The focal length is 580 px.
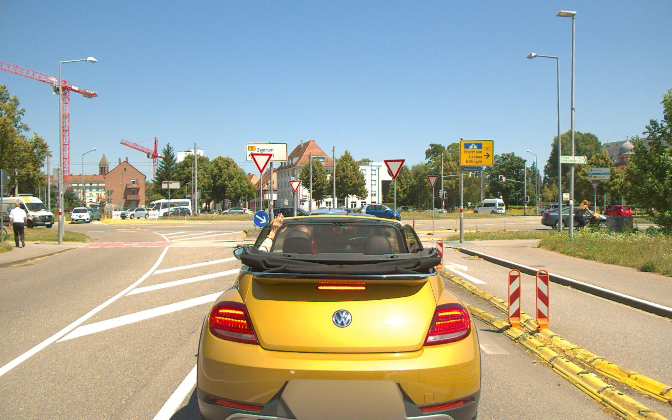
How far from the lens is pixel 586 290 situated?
11284mm

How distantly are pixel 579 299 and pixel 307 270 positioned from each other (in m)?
7.92

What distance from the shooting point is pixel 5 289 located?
1200cm

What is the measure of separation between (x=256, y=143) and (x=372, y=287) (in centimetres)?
2250

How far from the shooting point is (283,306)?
335cm

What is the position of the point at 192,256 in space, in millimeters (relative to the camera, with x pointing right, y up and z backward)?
(-4624, -1426, -18673)

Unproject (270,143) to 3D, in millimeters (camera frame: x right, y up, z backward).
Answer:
(-2875, 2783, -25440)

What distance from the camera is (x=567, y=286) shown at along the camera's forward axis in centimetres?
1168

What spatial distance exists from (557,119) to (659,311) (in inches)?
1018

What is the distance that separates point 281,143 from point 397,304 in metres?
22.5

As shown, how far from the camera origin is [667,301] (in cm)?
907

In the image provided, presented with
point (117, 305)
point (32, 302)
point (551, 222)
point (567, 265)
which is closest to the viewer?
point (117, 305)

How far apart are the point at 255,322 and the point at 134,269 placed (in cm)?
1307

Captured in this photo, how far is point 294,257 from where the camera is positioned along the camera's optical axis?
14.5ft

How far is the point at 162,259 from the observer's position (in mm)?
18156

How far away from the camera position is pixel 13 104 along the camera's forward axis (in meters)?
36.9

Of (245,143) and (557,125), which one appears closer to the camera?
(245,143)

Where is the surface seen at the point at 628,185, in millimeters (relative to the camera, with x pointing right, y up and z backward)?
(12220, 964, -23980)

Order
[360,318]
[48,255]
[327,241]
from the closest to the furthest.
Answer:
[360,318] → [327,241] → [48,255]

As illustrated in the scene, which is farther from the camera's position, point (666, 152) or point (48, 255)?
point (666, 152)

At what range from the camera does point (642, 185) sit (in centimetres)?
2363

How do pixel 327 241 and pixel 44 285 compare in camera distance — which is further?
pixel 44 285

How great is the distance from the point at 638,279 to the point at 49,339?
34.7 ft
